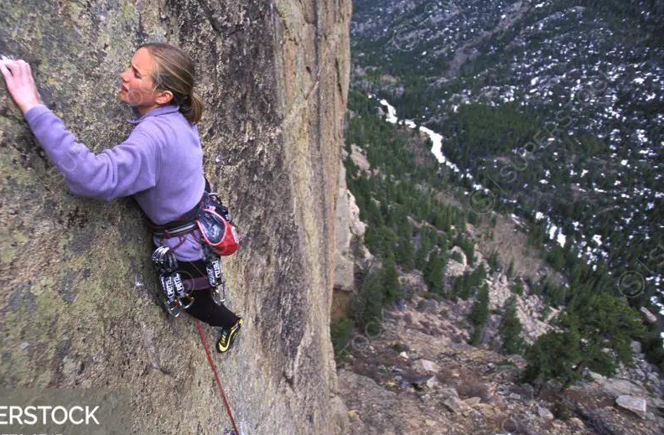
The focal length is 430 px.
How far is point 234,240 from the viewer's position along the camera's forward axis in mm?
3292

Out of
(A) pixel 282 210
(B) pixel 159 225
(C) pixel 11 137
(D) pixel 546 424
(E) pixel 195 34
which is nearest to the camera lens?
(C) pixel 11 137

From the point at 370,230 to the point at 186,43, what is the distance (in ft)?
132

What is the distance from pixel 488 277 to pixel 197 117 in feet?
199

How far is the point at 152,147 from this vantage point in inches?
102

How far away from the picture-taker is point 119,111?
2892mm

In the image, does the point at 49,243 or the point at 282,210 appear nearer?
the point at 49,243

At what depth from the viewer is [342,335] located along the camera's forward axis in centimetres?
2105

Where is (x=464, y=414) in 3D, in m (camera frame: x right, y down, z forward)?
(5.11, 7.62, 16.47)

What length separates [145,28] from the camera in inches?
123

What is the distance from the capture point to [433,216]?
66.2m

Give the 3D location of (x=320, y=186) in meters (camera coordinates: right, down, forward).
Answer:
(-0.23, -0.59, 8.46)

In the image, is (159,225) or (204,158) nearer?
(159,225)

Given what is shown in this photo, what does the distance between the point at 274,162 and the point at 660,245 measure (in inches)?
3811

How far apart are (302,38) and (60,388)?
6.13m

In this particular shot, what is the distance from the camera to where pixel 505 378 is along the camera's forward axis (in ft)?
68.2

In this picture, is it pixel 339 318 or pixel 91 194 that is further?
pixel 339 318

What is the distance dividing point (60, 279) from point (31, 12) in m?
1.50

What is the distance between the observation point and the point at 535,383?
20163mm

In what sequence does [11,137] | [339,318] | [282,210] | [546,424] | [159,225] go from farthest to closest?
[339,318]
[546,424]
[282,210]
[159,225]
[11,137]

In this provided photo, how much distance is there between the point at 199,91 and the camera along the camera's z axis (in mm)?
3888

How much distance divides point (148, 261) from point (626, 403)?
26631mm

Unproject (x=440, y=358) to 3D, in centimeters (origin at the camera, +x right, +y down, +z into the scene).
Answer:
(578, 755, 2290)
